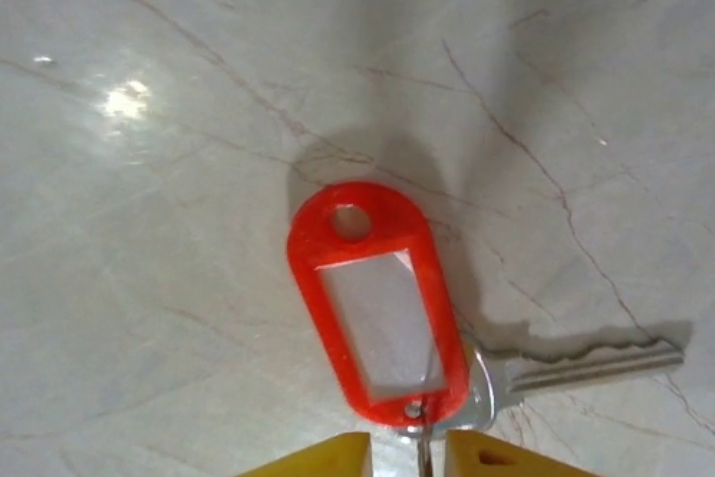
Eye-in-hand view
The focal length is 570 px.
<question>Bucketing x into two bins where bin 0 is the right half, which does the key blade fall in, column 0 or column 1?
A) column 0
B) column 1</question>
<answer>A) column 0</answer>
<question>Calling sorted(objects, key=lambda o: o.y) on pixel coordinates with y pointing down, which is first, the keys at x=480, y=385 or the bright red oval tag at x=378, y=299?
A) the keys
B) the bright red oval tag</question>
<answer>B) the bright red oval tag</answer>
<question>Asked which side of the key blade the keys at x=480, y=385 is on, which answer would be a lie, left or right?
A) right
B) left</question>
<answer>A) right</answer>
